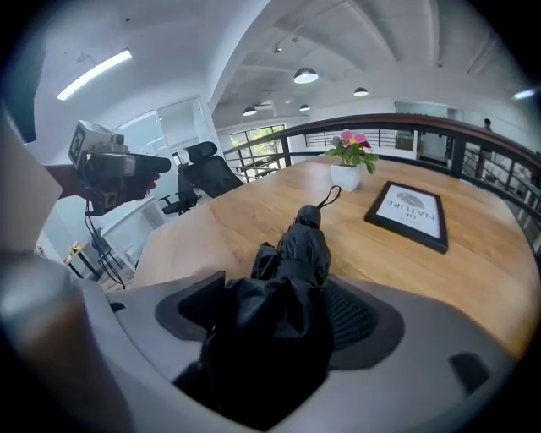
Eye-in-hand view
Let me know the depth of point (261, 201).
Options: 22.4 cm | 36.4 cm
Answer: 36.4 cm
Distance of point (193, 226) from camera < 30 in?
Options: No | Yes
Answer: Yes
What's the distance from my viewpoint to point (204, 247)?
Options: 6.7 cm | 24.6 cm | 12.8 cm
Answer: 24.6 cm
